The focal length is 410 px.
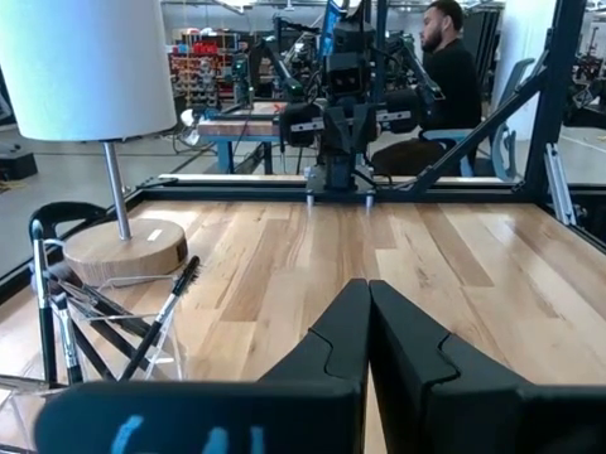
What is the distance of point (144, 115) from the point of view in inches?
17.34

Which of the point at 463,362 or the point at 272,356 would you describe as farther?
the point at 272,356

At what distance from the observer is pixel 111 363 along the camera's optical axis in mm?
369

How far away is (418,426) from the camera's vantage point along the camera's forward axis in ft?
0.210

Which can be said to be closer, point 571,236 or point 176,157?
point 571,236

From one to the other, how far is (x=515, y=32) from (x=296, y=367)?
442.8 cm

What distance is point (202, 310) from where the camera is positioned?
44.0 centimetres

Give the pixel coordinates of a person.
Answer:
(447, 76)

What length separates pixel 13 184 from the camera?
163.53 inches

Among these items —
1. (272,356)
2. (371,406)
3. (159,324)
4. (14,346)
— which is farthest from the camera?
(14,346)

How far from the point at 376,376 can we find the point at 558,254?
1.834ft

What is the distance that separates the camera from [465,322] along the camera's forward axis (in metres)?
0.401

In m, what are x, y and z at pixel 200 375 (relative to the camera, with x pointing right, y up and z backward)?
(-0.086, -0.125, -0.351)

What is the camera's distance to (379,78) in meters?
0.579

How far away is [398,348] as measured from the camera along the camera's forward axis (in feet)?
0.240

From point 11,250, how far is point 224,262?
113.52 inches

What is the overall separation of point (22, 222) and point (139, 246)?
3353 millimetres

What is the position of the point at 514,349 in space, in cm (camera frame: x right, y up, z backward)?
(19.4, -11.3, -35.8)
